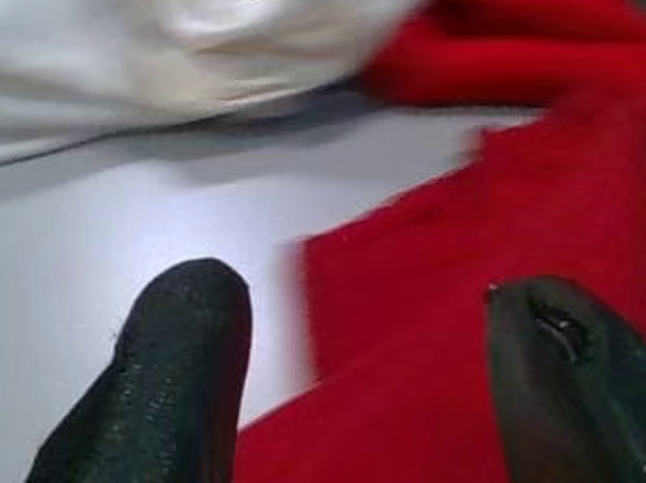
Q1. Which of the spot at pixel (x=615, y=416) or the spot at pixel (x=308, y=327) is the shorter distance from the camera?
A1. the spot at pixel (x=615, y=416)

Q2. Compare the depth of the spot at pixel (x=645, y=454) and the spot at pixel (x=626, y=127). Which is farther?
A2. the spot at pixel (x=626, y=127)

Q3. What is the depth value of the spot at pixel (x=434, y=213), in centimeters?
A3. 32.4 cm

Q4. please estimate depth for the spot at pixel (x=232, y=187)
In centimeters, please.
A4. 35.9 cm

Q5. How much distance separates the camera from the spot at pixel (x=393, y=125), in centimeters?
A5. 37.8 cm

